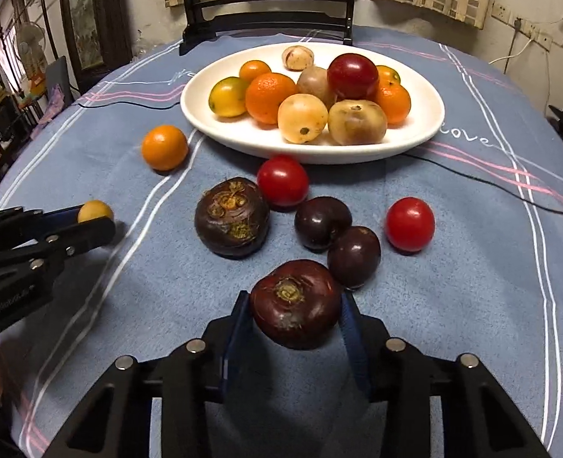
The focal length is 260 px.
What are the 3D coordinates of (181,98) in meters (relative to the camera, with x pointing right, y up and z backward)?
(-0.093, 0.120, -0.200)

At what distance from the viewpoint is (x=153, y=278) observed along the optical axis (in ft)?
0.45

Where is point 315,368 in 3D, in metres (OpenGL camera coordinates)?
(0.015, -0.065, -0.106)

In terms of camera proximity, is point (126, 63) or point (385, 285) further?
point (126, 63)

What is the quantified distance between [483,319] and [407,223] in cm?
7.8

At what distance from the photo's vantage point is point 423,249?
0.14 m

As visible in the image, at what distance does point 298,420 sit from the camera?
0.298 ft

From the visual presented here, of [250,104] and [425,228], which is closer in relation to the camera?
[425,228]

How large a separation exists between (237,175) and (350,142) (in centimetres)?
8.4

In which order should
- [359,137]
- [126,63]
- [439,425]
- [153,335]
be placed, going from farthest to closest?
[126,63] → [359,137] → [153,335] → [439,425]

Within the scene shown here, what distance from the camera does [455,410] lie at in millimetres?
46

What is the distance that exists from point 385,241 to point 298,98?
11.6 cm

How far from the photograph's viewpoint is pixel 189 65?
335 millimetres

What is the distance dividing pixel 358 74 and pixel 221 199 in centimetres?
13.4

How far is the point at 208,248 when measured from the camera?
141mm

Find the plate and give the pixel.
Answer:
(201, 115)

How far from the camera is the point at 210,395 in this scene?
6.1 cm

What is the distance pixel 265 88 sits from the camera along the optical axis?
17.6 centimetres
